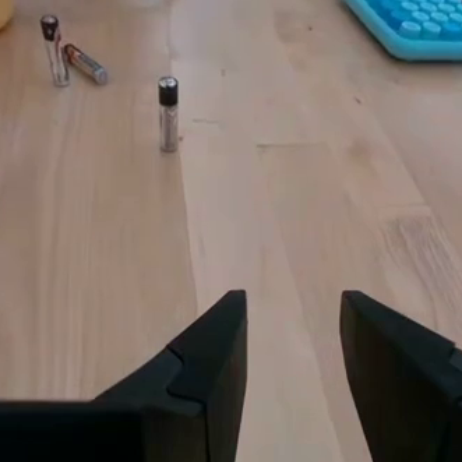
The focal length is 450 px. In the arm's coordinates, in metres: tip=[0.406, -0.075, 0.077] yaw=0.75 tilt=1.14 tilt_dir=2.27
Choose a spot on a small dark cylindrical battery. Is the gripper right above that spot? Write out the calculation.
Small dark cylindrical battery: pixel (169, 87)
Spot straight below the gripper: (257, 431)
Gap right in the picture ≈ -0.051 m
Gap up in the picture ≈ 0.155 m
Picture right, in the arm's axes = (cos(yaw), sin(yaw)) = (cos(0.75), sin(0.75)) = (0.732, 0.682)
Picture up, in the arm's axes = (-sin(yaw), cos(yaw)) = (-0.682, 0.732)
Move = gap right * picture right + gap up * picture up = -0.051 * (0.732, 0.682) + 0.155 * (-0.682, 0.732) = (-0.143, 0.079) m
New position = tip + move = (0.406, -0.075) + (-0.143, 0.079) = (0.263, 0.004) m
Length of the move = sqrt((-0.143)^2 + 0.079^2) = 0.163 m
Lined up (within 0.02 m)? 0.163 >= 0.02, so no
